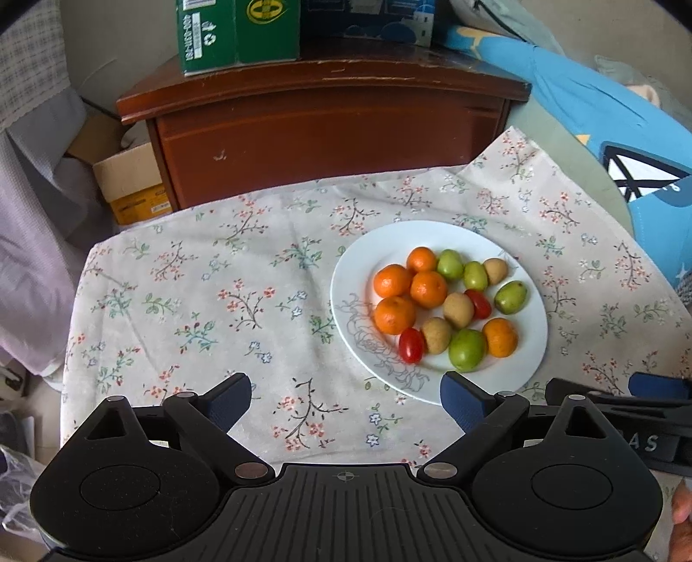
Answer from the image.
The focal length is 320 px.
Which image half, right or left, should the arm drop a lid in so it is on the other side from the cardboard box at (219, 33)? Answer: Right
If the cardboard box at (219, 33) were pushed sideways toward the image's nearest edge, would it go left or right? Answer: Left
